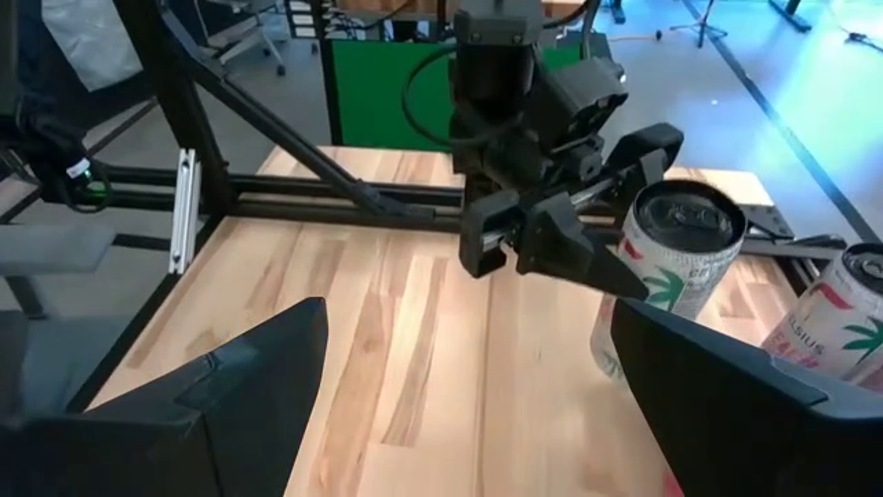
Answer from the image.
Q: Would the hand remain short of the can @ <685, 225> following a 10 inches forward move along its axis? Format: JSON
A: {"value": false}
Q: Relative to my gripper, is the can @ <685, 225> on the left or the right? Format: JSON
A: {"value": "right"}
